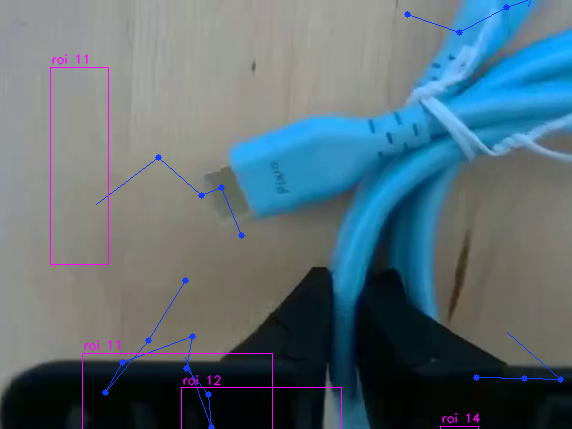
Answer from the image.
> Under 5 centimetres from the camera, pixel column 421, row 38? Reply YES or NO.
NO
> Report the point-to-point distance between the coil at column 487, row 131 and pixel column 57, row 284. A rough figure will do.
13 centimetres
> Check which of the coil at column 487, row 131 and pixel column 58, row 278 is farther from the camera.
pixel column 58, row 278
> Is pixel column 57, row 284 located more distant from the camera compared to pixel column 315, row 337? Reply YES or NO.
YES
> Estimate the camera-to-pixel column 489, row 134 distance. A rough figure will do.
9 centimetres
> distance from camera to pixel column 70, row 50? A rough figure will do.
11 centimetres
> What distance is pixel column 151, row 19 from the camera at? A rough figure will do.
11 centimetres
